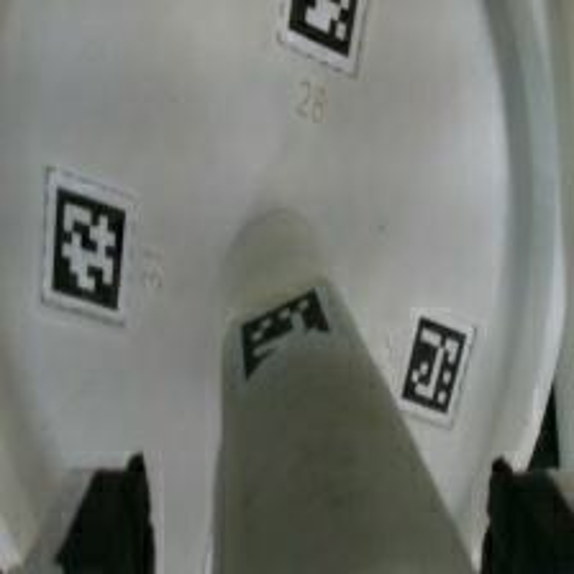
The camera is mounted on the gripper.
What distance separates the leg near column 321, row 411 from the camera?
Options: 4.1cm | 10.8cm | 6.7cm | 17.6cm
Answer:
6.7cm
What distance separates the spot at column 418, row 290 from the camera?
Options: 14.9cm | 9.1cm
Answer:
14.9cm
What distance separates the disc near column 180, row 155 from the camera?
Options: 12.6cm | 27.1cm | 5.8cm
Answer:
12.6cm
